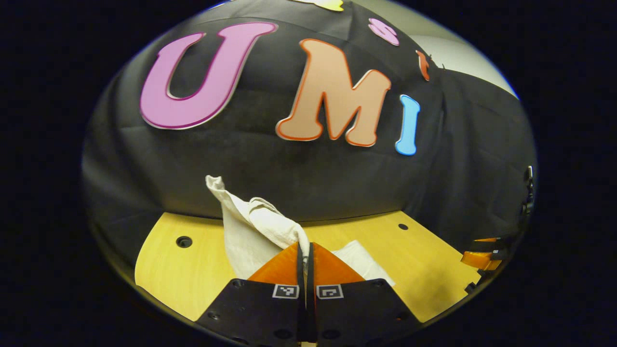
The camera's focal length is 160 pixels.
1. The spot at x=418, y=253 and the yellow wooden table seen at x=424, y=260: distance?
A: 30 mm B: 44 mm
B
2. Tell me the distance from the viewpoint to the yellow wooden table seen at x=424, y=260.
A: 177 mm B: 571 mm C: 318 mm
C
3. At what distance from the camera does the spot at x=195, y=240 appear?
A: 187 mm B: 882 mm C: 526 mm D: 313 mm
D
